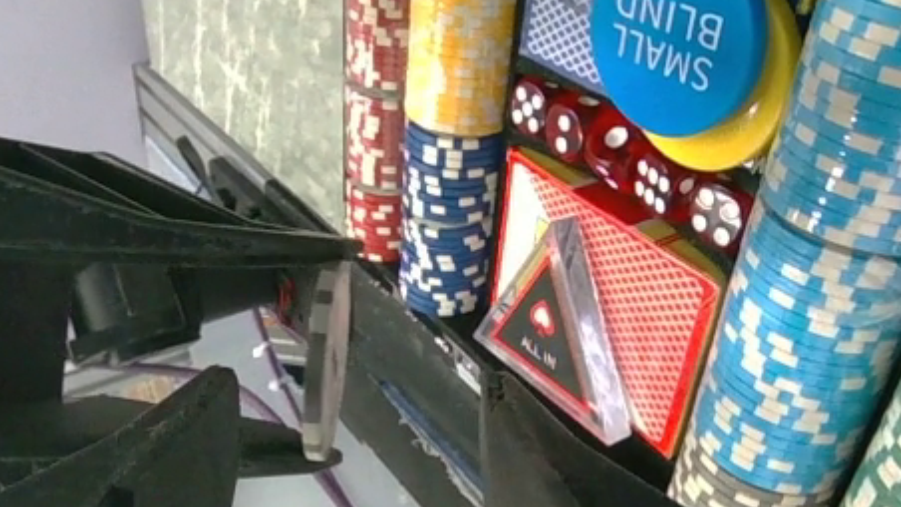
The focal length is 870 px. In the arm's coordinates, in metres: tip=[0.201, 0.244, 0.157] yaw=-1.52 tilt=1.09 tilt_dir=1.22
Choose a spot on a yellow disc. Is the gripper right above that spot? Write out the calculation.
Yellow disc: at (718, 148)
Where the gripper would land: (754, 249)
Error right in the image ≈ -0.024 m
Error up in the image ≈ 0.013 m
Image right, in the arm's axes = (cos(yaw), sin(yaw)) = (cos(-1.52), sin(-1.52)) = (0.051, -0.999)
Image up, in the arm's axes = (-sin(yaw), cos(yaw)) = (0.999, 0.051)
Move = error right × image right + error up × image up = -0.024 × (0.051, -0.999) + 0.013 × (0.999, 0.051) = (0.012, 0.025) m
Target = tip + move = (0.201, 0.244) + (0.012, 0.025) = (0.213, 0.269) m
Distance to move = √(0.012² + 0.025²) = 0.028 m
Lined up (within 0.02 m)? 0.028 ≥ 0.02, so no
